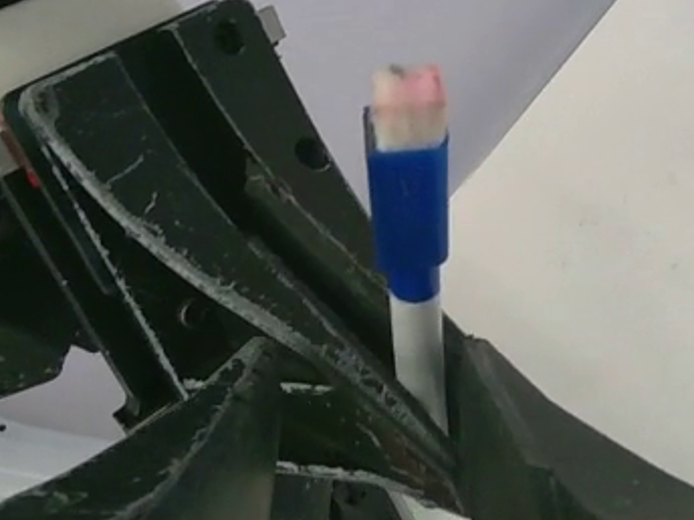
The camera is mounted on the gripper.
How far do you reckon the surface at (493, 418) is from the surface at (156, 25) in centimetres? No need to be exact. ~13 cm
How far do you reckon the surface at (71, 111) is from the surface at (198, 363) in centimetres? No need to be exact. ~6 cm
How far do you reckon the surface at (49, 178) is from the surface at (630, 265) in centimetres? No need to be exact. ~47 cm
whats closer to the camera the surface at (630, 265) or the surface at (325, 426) the surface at (325, 426)
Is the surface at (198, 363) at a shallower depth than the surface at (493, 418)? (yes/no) no
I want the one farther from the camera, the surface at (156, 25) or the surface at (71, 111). the surface at (156, 25)
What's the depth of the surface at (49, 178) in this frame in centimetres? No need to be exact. ~17 cm
